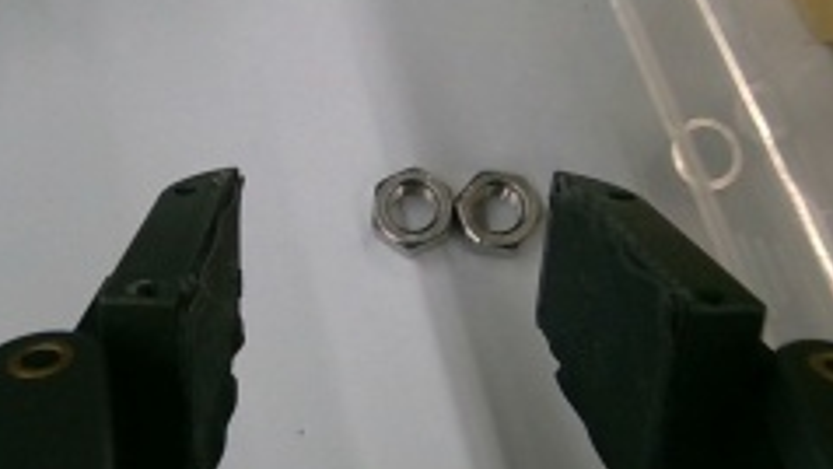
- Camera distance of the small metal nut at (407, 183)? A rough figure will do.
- About 22 centimeters.
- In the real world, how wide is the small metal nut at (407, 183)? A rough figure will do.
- About 2 centimeters.
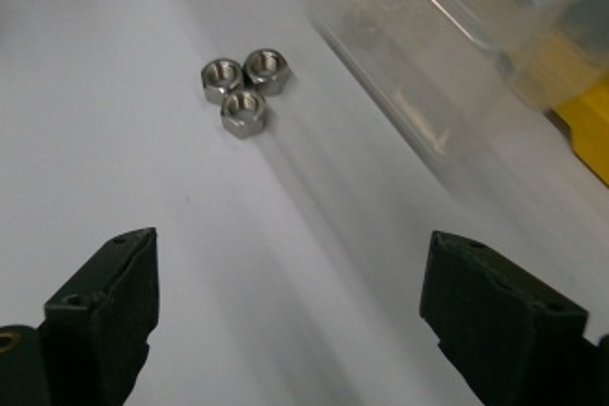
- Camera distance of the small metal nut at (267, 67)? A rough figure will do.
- About 22 centimeters.
